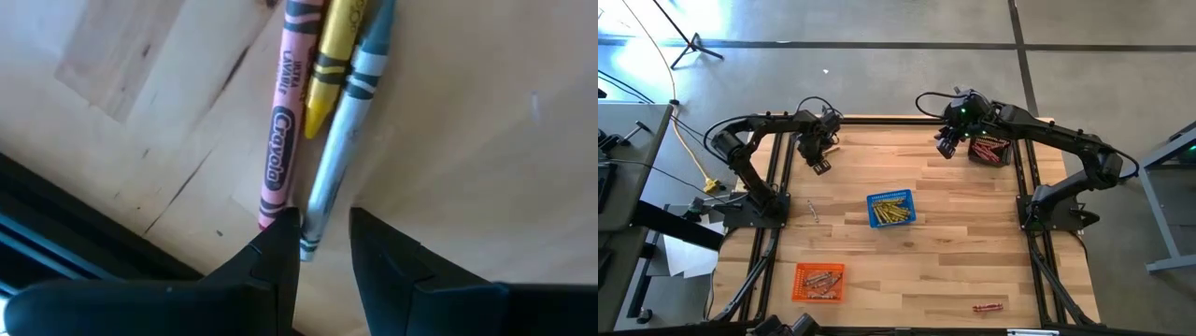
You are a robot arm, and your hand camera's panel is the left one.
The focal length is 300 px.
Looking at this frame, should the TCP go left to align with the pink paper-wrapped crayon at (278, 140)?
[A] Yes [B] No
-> [A]
